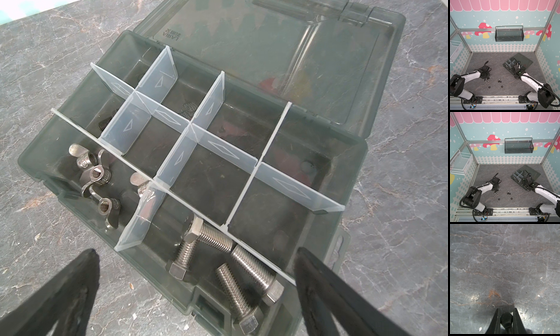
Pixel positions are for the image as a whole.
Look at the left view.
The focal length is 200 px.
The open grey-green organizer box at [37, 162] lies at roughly 23.4 centimeters from the camera.
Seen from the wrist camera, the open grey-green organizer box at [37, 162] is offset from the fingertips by 18.2 centimeters left.
